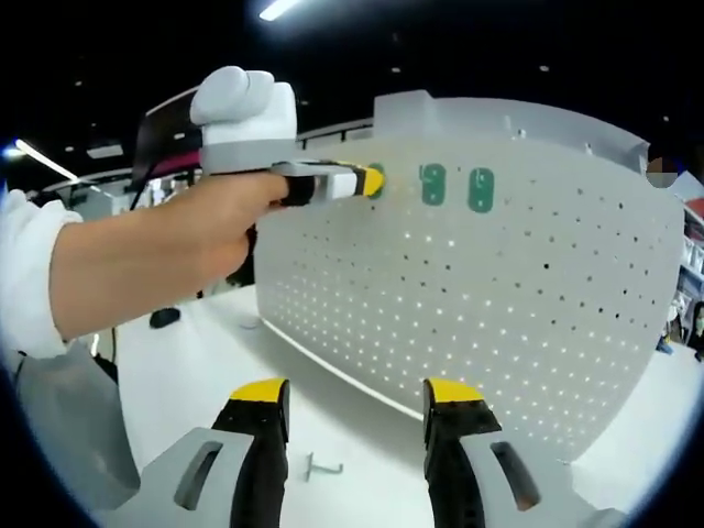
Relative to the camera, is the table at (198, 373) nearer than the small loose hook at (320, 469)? No.
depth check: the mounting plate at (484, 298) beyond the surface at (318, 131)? No.
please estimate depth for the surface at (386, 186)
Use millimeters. The surface at (386, 186) lies at roughly 260 millimeters from the camera.
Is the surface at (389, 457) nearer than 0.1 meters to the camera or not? No.
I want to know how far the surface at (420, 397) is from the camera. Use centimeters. The z-distance from the camera to the surface at (420, 397) is 28.5 centimeters.
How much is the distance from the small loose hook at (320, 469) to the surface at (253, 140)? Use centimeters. The straight-line distance between the small loose hook at (320, 469) and the surface at (253, 140) is 33.2 centimeters.
